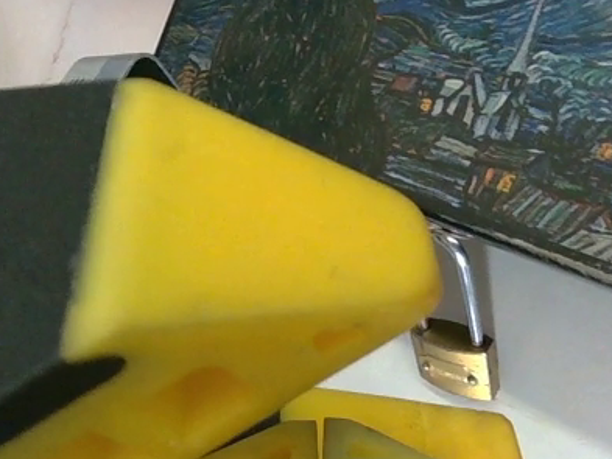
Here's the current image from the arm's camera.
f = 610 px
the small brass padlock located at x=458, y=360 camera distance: 21 centimetres
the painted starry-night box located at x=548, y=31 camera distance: 15 centimetres
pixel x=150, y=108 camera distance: 6 centimetres
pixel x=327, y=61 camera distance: 19 centimetres
